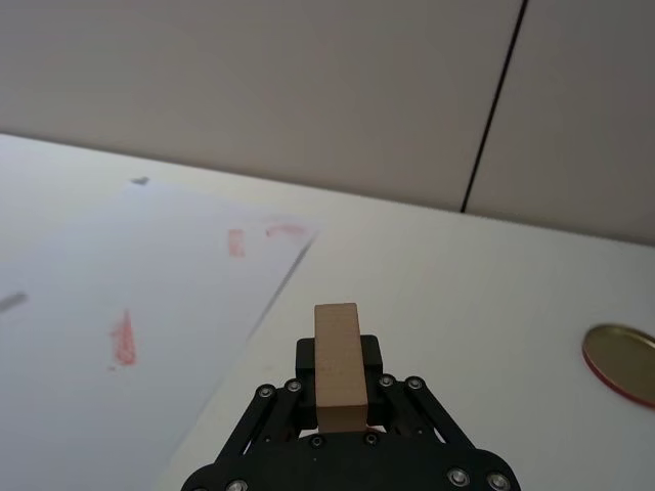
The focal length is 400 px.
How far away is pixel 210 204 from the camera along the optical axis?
15.63 inches

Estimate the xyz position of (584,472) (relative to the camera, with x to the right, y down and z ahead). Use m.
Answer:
(0.138, 0.121, 0.214)

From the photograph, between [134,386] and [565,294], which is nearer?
[134,386]

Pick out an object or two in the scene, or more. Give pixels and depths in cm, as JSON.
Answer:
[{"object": "red-rimmed disc", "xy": [623, 360], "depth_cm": 27.1}, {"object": "stamp", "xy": [337, 358], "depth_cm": 15.2}]

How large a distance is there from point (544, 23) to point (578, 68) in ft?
0.150

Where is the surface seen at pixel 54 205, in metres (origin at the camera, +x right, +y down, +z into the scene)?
(-0.258, -0.039, 0.380)

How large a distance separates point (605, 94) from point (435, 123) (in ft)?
0.439

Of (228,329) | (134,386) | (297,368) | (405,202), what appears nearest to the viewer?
(297,368)

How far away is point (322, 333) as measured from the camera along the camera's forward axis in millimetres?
161

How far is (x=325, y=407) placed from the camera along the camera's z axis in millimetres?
140

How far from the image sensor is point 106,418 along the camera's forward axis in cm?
22.1

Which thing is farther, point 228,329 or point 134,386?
point 228,329

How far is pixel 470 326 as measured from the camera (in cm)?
29.3

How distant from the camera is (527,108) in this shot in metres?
0.343

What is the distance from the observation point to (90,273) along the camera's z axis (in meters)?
0.313

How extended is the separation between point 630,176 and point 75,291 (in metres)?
0.471

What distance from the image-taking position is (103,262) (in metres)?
0.324

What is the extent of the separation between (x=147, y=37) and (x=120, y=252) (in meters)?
0.212
